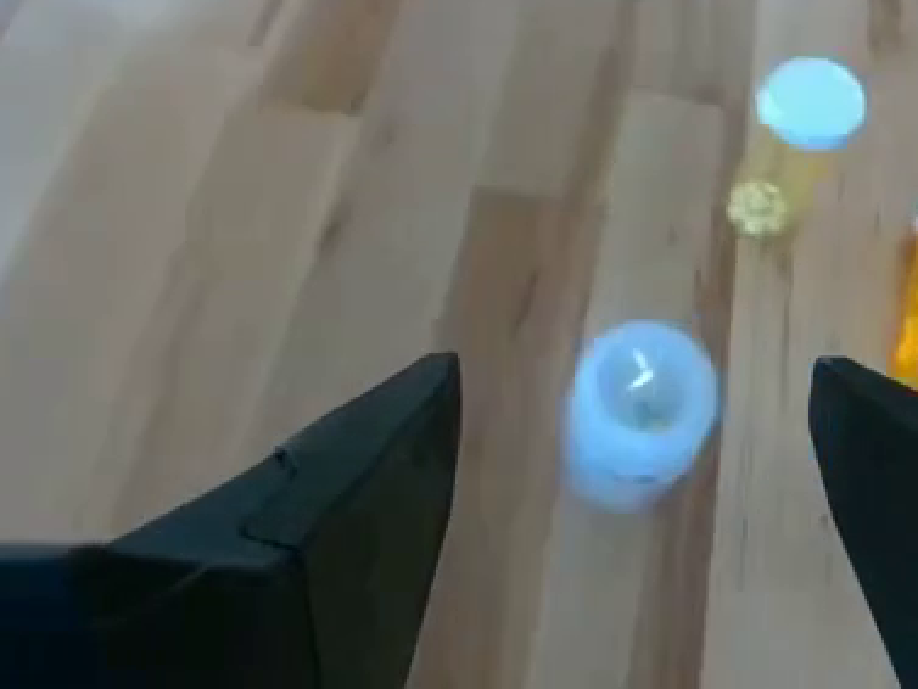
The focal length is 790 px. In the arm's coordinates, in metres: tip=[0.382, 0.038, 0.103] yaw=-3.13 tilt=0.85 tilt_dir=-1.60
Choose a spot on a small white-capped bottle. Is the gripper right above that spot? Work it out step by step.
Small white-capped bottle: at (644, 412)
Where the gripper would land: (601, 538)
Error right in the image ≈ 0.006 m
Error up in the image ≈ 0.017 m
Image right, in the arm's axes = (cos(yaw), sin(yaw)) = (cos(-3.13), sin(-3.13)) = (-1.000, -0.012)
Image up, in the arm's axes = (-sin(yaw), cos(yaw)) = (0.012, -1.000)
Move = error right · image right + error up · image up = 0.006 · (-1.000, -0.012) + 0.017 · (0.012, -1.000) = (-0.006, -0.017) m
Target = tip + move = (0.382, 0.038) + (-0.006, -0.017) = (0.376, 0.021) m
Length of the move = √((-0.006)² + (-0.017)²) = 0.018 m
Lined up (within 0.02 m)? 0.018 < 0.02, so yes
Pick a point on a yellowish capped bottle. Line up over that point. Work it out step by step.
Yellowish capped bottle: at (804, 122)
Where the gripper would land: (601, 538)
Error right in the image ≈ 0.051 m
Error up in the image ≈ 0.093 m
Image right, in the arm's axes = (cos(yaw), sin(yaw)) = (cos(-3.13), sin(-3.13)) = (-1.000, -0.012)
Image up, in the arm's axes = (-sin(yaw), cos(yaw)) = (0.012, -1.000)
Move = error right · image right + error up · image up = 0.051 · (-1.000, -0.012) + 0.093 · (0.012, -1.000) = (-0.050, -0.094) m
Target = tip + move = (0.382, 0.038) + (-0.050, -0.094) = (0.332, -0.056) m
Length of the move = √((-0.050)² + (-0.094)²) = 0.106 m
Lined up before moving (within 0.02 m)? 0.106 ≥ 0.02, so no
